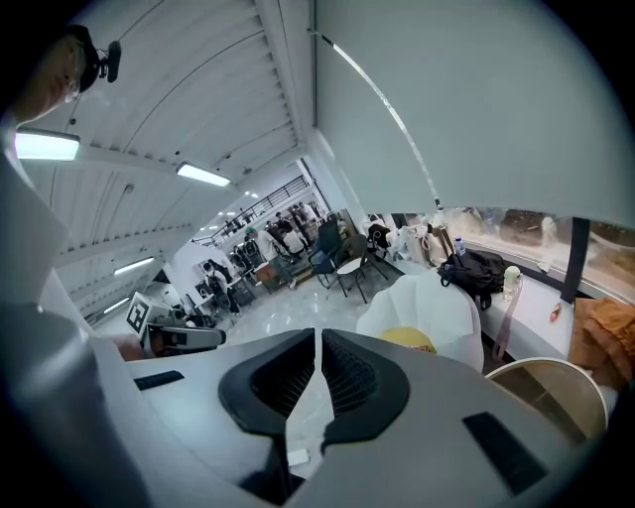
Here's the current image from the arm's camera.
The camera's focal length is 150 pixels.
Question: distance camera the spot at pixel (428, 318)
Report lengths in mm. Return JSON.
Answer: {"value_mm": 685}

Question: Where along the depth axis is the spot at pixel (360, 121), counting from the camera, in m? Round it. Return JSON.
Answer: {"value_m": 1.09}

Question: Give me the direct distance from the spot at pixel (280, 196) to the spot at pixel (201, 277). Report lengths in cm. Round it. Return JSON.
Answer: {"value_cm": 347}

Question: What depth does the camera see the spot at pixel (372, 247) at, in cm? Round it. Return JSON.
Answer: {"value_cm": 205}

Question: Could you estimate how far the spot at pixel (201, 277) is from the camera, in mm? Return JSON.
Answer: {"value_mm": 3902}

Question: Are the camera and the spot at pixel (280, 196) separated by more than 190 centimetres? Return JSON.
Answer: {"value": true}

